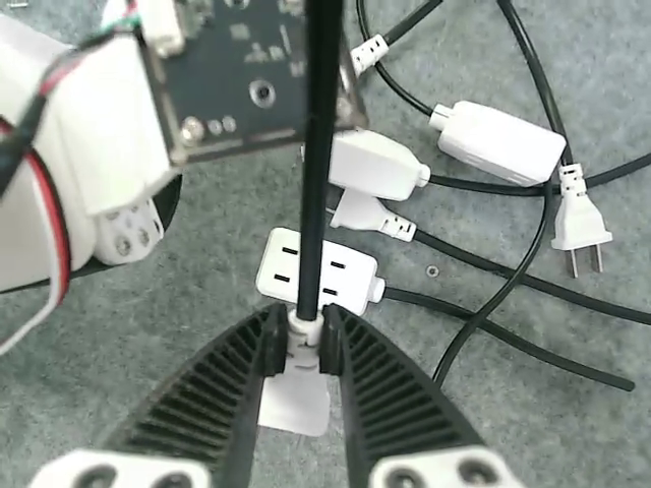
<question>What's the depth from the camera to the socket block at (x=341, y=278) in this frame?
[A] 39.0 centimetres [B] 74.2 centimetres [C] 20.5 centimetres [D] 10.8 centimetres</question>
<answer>C</answer>
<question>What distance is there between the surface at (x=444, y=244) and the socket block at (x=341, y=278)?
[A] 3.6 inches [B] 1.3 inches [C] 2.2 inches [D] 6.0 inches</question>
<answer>C</answer>
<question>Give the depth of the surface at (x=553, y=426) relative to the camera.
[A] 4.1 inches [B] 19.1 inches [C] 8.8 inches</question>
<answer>C</answer>
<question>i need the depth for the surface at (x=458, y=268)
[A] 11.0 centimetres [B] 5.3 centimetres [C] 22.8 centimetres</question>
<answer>C</answer>
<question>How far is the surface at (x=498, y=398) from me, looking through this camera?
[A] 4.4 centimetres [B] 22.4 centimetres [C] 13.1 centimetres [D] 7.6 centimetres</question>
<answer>B</answer>
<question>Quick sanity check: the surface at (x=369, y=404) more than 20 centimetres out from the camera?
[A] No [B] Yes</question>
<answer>A</answer>
